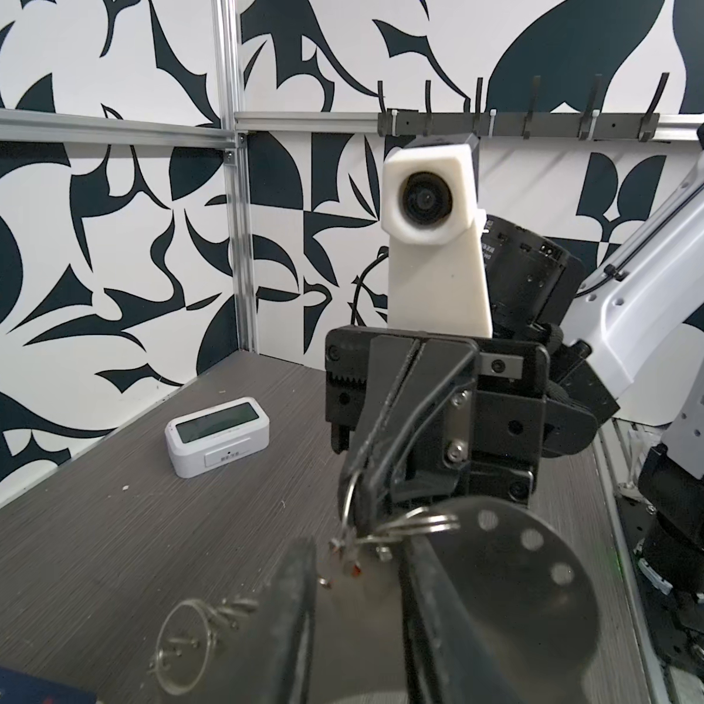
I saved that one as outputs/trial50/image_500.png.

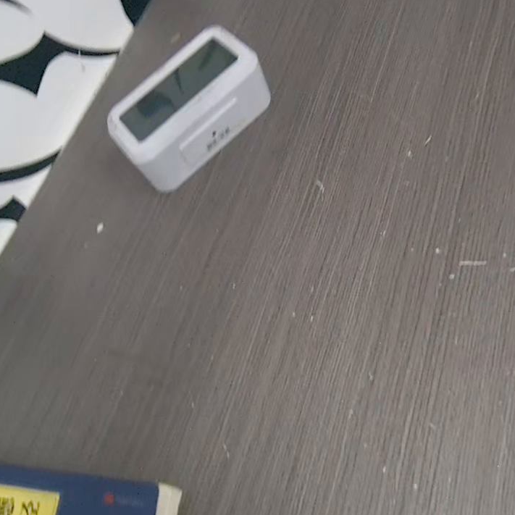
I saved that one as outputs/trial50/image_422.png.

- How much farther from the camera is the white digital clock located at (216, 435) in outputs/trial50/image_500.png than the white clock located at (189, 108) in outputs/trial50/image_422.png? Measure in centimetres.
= 14.3
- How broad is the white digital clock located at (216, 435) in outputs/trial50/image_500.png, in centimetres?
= 8.4
